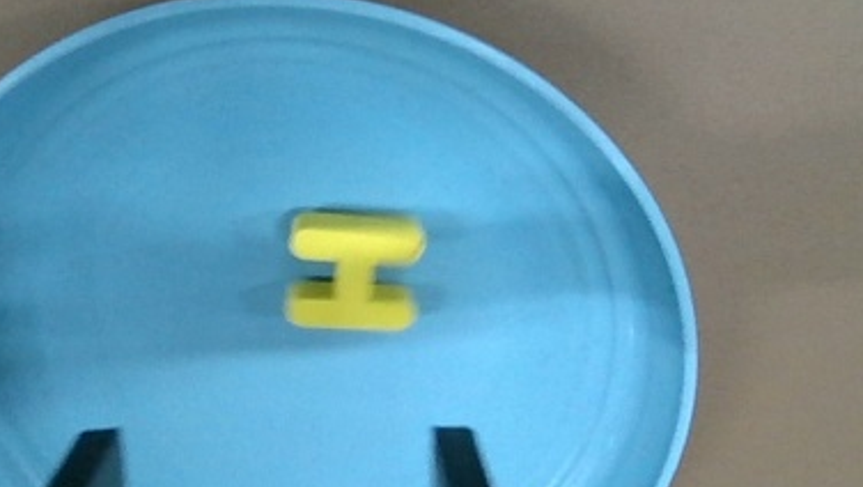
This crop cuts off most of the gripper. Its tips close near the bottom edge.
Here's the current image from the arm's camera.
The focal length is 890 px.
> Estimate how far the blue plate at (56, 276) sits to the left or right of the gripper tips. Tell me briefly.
About 2.4 inches left.
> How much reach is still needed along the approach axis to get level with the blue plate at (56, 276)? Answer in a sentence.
It's 2.7 inches.
